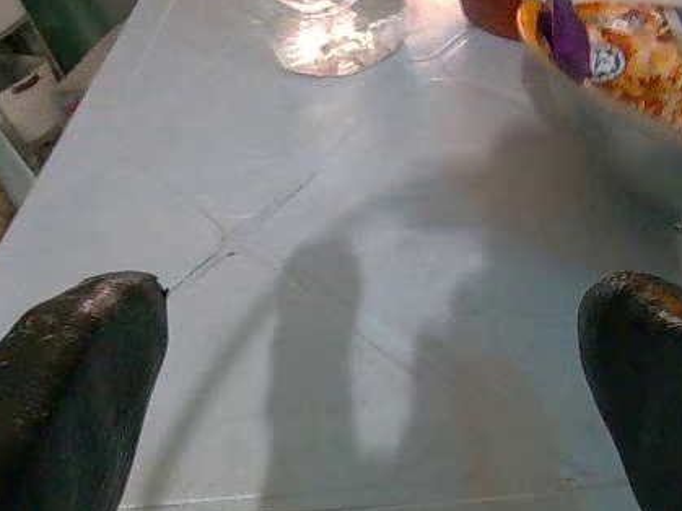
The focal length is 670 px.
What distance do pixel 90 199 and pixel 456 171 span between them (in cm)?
13.9

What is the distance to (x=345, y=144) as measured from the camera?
24.1 centimetres

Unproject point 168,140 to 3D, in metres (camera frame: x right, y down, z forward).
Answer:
(-0.072, -0.047, 0.268)

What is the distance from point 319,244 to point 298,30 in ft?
0.342

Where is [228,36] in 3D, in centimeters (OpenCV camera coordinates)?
(-5.8, -11.4, 33.7)

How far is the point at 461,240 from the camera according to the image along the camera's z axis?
19.1cm

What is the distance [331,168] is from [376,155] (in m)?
0.017

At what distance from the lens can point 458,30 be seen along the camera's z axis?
0.288 meters

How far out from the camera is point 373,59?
27.8cm

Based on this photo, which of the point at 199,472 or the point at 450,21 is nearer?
the point at 199,472

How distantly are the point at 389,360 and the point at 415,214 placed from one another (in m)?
0.057

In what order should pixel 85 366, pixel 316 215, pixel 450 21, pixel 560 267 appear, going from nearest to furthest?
1. pixel 85 366
2. pixel 560 267
3. pixel 316 215
4. pixel 450 21

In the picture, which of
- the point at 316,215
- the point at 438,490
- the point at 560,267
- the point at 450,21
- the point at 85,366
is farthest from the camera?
the point at 450,21

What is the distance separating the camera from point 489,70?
0.259 metres

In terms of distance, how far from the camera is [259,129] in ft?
0.857

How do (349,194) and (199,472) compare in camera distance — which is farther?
(349,194)

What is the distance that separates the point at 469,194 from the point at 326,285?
2.18 inches

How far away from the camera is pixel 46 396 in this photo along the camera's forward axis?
0.209 ft

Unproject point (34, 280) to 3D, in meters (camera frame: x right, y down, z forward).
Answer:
(-0.104, 0.009, 0.218)

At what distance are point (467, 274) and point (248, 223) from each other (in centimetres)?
7.7

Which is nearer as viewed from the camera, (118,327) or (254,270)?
(118,327)

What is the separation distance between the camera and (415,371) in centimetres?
16.1

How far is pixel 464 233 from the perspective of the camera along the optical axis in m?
0.193
